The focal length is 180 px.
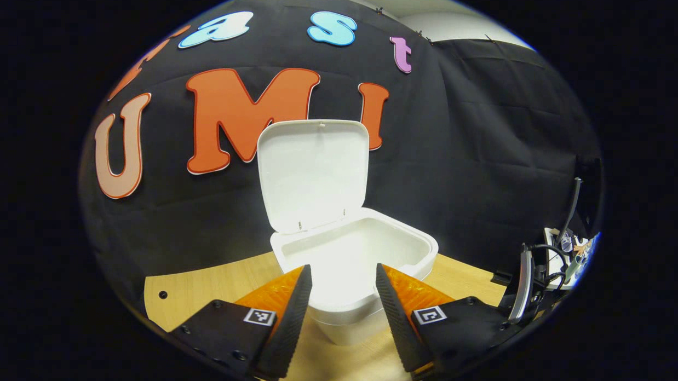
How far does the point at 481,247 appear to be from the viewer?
68.5 centimetres

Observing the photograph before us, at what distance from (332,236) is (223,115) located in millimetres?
419

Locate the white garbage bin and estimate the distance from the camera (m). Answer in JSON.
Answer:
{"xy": [407, 250], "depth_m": 0.271}

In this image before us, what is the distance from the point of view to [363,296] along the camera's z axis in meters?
0.149

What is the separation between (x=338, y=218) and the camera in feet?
1.097

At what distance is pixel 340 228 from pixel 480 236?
2.860 feet

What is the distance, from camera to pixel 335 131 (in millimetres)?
272

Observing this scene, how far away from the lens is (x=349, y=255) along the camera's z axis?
0.367m

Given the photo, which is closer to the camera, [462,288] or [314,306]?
[314,306]

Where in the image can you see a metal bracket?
(522, 286)

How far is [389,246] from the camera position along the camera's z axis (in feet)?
1.005

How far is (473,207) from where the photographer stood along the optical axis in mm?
716

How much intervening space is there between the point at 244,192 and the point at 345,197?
0.305 m

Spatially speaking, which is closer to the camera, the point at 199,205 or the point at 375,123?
the point at 199,205

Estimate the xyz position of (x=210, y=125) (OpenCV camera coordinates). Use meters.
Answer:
(-0.321, -0.187, 0.321)

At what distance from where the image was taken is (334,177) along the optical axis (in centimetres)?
30.6

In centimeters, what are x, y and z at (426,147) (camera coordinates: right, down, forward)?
(41.9, -23.7, 74.8)

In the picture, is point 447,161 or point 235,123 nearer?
point 235,123

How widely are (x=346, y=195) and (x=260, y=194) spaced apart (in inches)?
11.41
